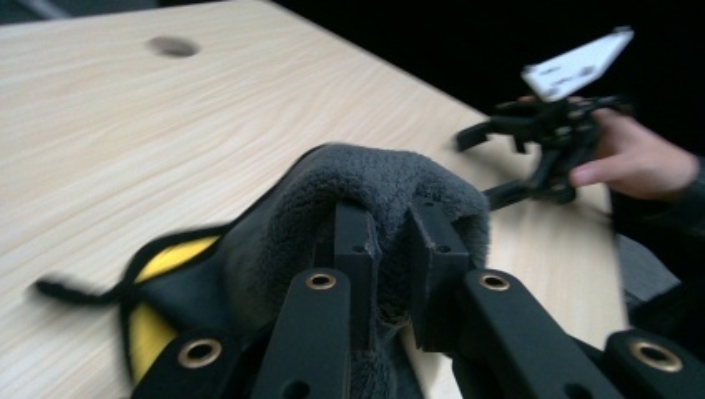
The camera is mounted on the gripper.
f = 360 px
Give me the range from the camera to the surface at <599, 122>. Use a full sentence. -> The camera depth at the surface at <599, 122> is 332 millimeters.
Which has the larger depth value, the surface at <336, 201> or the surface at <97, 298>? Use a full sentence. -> Comparing the surface at <97, 298> and the surface at <336, 201>, the more distant object is the surface at <97, 298>.
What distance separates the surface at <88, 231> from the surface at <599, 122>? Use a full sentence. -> The surface at <88, 231> and the surface at <599, 122> are 413 millimeters apart.
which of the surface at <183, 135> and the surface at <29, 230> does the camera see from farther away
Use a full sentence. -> Of the pair the surface at <183, 135> and the surface at <29, 230>, the one farther out is the surface at <183, 135>.
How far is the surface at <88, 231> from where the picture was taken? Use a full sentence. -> As far as I can tell, the surface at <88, 231> is 213 millimeters from the camera.
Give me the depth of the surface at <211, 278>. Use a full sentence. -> From the lens, the surface at <211, 278> is about 210 millimeters away.
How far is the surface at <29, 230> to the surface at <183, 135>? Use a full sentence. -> The direct distance between the surface at <29, 230> and the surface at <183, 135> works out to 126 millimeters.
